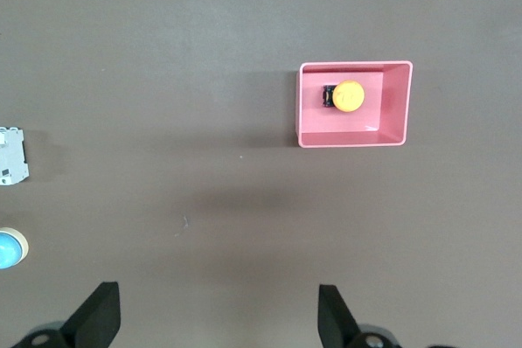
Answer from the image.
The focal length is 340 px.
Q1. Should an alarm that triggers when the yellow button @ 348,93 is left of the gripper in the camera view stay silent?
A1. Yes.

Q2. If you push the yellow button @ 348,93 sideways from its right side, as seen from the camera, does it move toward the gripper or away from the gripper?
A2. Toward the gripper.

